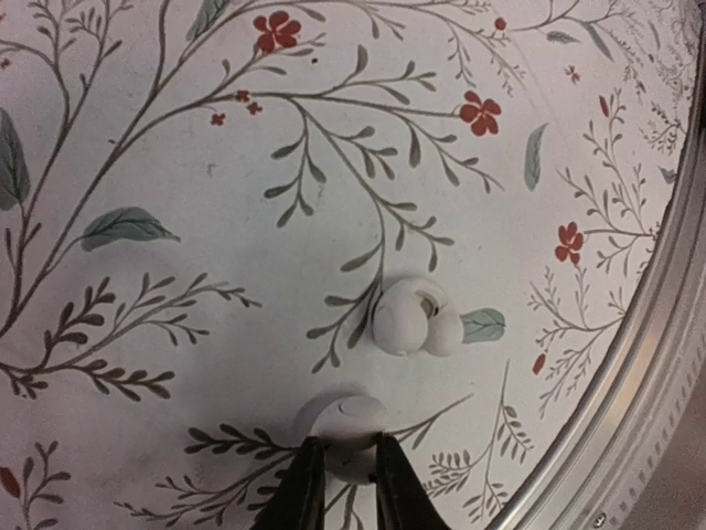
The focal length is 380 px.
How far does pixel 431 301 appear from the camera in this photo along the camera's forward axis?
0.356 ft

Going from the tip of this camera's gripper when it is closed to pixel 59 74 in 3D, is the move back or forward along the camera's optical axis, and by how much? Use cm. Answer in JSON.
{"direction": "back", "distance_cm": 1.7}

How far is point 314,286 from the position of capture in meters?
0.101

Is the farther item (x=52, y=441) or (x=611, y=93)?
(x=611, y=93)

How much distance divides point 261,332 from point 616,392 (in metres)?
0.170

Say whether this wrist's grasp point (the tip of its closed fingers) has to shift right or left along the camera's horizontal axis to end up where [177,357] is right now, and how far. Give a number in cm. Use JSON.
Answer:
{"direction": "left", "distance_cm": 4.6}

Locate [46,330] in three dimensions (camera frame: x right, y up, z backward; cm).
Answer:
(-8.2, -1.9, -7.8)

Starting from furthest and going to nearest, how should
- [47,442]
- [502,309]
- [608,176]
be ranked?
[608,176] > [502,309] > [47,442]

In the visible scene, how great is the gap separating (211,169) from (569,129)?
14.1cm

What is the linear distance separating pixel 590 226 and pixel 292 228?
0.125 metres

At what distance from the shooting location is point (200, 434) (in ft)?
0.298

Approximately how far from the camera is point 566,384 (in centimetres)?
13.4

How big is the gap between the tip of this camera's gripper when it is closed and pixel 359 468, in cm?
0.8

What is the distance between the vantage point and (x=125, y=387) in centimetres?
8.5

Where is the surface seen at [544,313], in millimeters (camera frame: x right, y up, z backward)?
(73, -20, -129)

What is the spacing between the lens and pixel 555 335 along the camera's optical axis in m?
0.131

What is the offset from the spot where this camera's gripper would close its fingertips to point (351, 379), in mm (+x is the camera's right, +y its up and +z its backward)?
(0, 18, -11)

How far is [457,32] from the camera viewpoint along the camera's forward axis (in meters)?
0.118

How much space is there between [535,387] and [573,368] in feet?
0.078

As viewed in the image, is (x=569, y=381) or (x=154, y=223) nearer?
(x=154, y=223)

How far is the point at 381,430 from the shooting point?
98 mm

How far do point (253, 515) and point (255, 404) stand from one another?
0.126 feet

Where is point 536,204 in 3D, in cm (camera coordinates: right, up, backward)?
(6.9, 2.1, -12.7)

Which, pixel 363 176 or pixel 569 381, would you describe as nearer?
pixel 363 176

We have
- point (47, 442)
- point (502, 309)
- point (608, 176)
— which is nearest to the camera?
point (47, 442)

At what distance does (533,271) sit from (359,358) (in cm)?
7.2

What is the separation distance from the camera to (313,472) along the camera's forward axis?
2.92 inches
